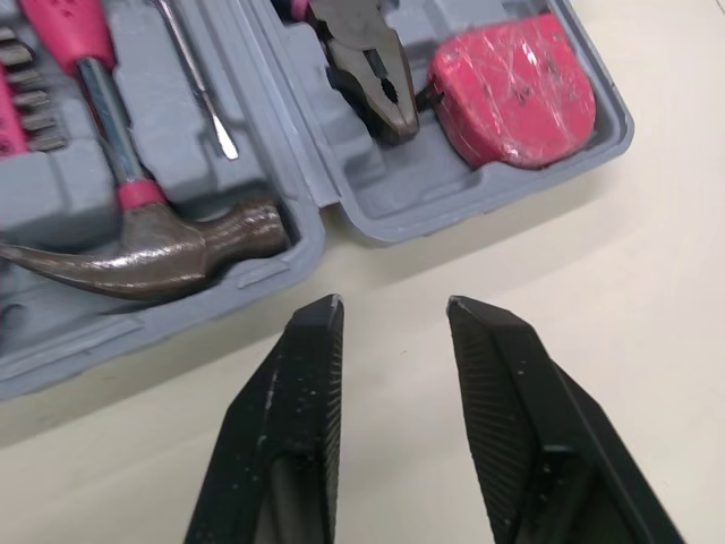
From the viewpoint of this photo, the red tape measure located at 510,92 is 15.8 cm away.
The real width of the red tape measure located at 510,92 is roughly 6.0 cm.
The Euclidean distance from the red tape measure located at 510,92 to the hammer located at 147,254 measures 13.2 cm.
